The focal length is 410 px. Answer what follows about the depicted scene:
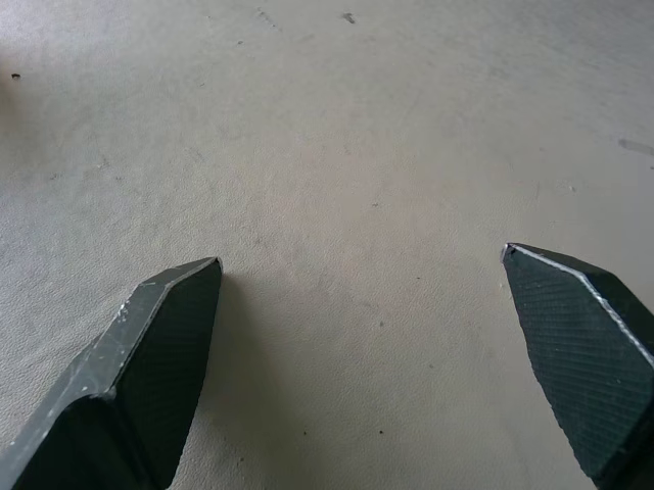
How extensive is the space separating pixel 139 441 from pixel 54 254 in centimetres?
5.9

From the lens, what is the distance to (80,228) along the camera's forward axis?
0.336 ft

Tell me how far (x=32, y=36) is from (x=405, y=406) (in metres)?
0.173

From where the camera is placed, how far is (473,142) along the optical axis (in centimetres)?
14.5

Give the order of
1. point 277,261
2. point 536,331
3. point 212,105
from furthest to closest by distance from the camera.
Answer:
point 212,105 > point 277,261 > point 536,331

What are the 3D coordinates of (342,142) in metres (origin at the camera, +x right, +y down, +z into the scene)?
(0.005, -0.035, 0.135)

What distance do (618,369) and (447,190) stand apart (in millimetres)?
77

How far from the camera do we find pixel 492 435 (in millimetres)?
88

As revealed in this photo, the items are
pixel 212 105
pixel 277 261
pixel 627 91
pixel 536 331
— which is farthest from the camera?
pixel 627 91

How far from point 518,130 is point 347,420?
12.5 cm

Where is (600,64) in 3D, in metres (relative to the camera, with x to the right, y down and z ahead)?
(0.127, -0.085, 0.186)

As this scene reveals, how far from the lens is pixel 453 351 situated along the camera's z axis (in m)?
0.099

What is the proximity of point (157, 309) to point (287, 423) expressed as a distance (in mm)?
39

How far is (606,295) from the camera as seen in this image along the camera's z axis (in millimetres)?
67

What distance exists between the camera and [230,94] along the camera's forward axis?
139 mm

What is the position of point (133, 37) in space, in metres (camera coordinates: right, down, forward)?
(-0.072, -0.078, 0.149)

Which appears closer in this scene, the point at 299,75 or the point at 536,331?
the point at 536,331

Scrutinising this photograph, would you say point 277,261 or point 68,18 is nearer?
point 277,261

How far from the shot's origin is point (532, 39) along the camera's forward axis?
19.2 cm

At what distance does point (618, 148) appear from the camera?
0.152 metres

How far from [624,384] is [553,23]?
208mm

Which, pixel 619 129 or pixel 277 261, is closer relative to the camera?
pixel 277 261

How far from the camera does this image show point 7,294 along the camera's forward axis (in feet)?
0.297
